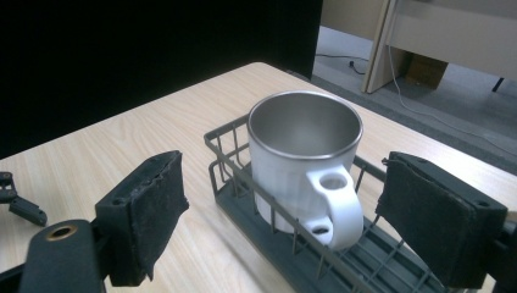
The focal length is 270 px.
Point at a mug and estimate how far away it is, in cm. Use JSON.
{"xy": [304, 123], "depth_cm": 24.7}
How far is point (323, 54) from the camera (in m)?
2.257
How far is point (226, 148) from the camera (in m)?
0.407
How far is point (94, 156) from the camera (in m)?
0.400
